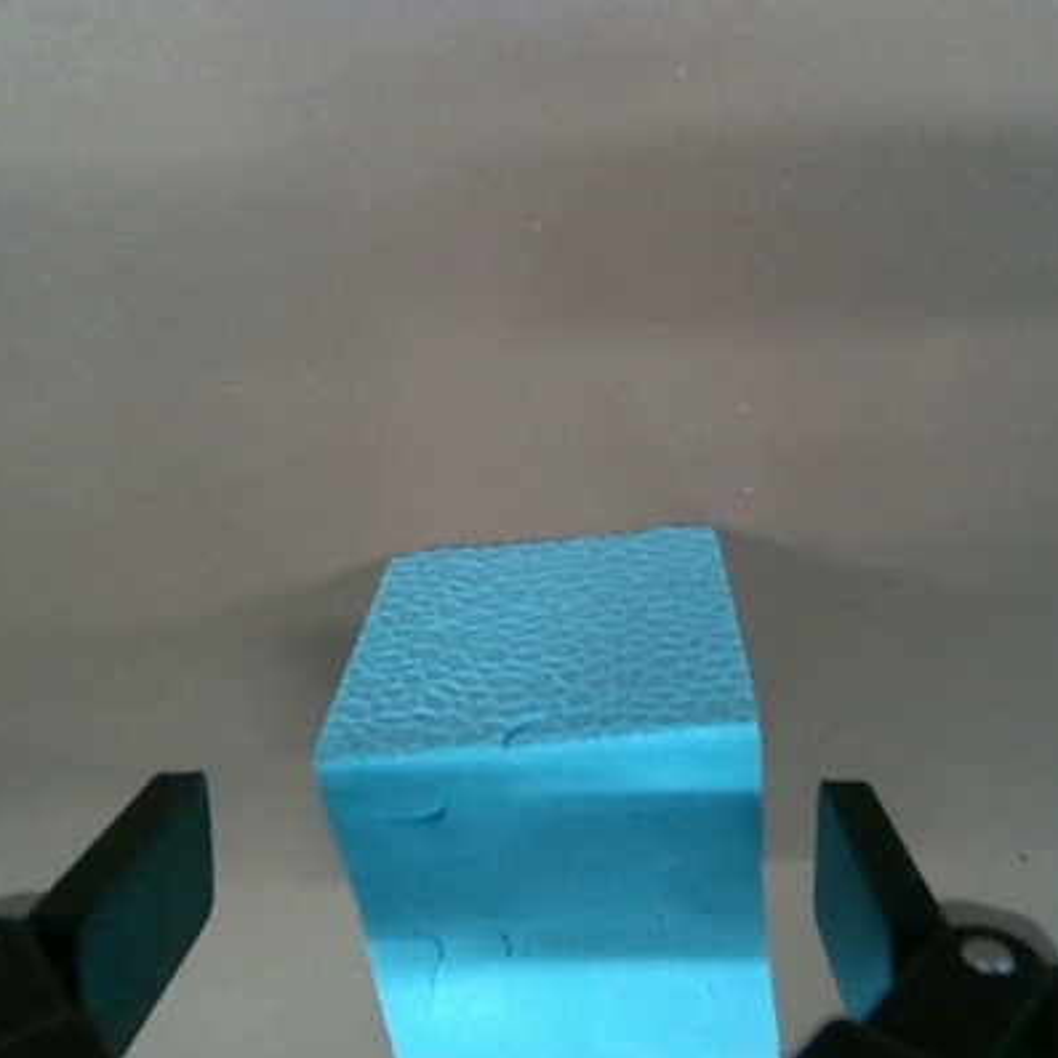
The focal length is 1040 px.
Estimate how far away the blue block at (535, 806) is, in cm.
13.6
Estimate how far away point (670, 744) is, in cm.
13.2
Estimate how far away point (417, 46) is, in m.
0.156
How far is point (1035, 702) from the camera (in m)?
0.197
